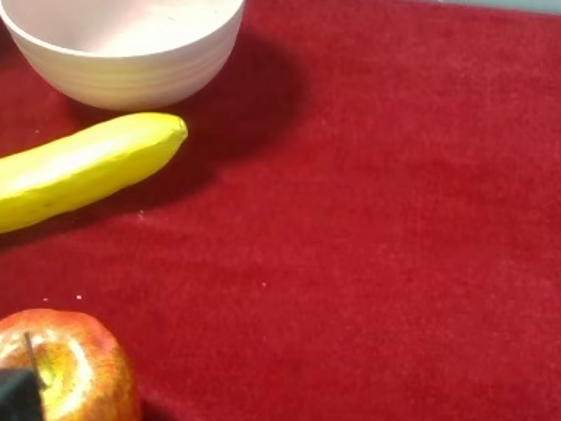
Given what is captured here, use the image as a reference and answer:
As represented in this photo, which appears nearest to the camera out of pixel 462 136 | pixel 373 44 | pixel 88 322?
pixel 88 322

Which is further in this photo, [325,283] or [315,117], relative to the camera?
[315,117]

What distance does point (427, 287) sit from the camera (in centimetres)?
48.1

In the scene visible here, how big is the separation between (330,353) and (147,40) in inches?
11.04

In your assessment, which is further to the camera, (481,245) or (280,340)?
(481,245)

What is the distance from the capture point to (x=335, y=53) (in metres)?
0.62

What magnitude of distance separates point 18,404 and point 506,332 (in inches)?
15.21

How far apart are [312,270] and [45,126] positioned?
202 mm

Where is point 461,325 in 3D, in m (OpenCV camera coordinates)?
(0.095, 0.061, 0.464)

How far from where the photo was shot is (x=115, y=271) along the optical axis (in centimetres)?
49.0

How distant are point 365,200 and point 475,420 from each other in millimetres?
154

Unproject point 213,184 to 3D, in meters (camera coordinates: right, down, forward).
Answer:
(-0.040, -0.016, 0.534)

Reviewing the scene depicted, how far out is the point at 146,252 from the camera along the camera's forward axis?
0.50 metres

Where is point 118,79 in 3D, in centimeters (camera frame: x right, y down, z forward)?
(-9.3, -7.6, 52.3)

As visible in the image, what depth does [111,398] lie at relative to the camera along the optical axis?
371 mm

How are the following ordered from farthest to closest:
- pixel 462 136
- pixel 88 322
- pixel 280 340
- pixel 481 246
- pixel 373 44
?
pixel 373 44 > pixel 462 136 > pixel 481 246 > pixel 280 340 > pixel 88 322

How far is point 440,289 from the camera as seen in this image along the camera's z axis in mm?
480

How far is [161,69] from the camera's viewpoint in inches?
20.49

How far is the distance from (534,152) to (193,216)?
219 mm

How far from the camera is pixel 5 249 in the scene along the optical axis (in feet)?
1.64

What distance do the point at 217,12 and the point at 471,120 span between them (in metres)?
0.18

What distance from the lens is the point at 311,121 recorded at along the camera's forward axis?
573 millimetres

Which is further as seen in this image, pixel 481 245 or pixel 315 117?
pixel 315 117
